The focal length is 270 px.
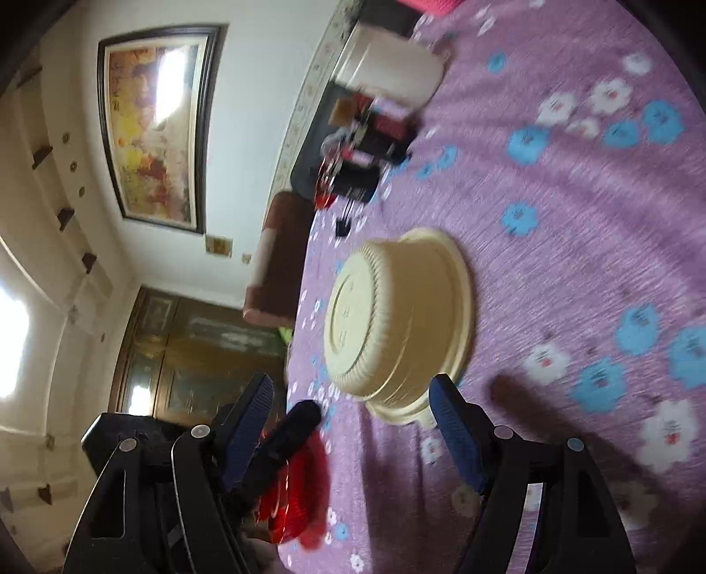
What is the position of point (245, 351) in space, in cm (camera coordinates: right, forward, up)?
(-132.4, 326.3, -60.0)

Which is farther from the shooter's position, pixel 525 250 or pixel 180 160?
pixel 180 160

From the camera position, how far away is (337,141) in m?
0.324

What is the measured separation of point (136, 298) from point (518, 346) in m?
4.072

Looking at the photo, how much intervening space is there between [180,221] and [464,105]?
2.664 metres

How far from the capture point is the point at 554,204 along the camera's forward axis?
3.60 inches

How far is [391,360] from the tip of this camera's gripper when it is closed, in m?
0.025

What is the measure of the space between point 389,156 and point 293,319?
1.328 metres

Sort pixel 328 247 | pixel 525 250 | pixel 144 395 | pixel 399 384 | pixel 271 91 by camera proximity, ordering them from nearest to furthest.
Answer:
1. pixel 525 250
2. pixel 399 384
3. pixel 328 247
4. pixel 271 91
5. pixel 144 395

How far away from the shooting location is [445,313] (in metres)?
0.145

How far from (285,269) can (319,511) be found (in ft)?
4.723

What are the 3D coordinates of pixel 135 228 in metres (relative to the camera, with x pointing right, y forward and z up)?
(-2.275, 2.142, 0.817)

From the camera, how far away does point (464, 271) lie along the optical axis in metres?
0.146

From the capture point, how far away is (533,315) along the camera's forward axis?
0.099 metres

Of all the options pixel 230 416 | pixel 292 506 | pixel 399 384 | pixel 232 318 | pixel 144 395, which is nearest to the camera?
pixel 230 416

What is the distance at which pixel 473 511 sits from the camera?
0.094 m

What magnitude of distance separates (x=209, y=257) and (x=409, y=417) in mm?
2990

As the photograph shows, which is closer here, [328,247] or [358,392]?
[358,392]

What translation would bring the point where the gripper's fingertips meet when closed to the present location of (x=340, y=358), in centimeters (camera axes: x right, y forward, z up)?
(-0.7, 4.5, 0.1)

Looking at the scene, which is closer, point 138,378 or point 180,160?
point 180,160

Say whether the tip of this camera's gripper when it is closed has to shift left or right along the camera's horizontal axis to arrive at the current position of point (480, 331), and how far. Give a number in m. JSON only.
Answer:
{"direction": "right", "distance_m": 0.067}

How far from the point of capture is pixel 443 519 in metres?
0.109

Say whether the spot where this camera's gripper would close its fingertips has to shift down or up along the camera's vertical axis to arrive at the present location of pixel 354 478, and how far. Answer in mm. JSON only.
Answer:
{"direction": "down", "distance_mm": 125}

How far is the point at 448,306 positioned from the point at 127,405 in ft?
12.033

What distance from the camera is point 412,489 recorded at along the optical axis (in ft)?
0.466

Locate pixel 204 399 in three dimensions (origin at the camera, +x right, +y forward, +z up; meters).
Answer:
(-1.733, 2.782, -1.133)

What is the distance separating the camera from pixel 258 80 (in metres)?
1.112
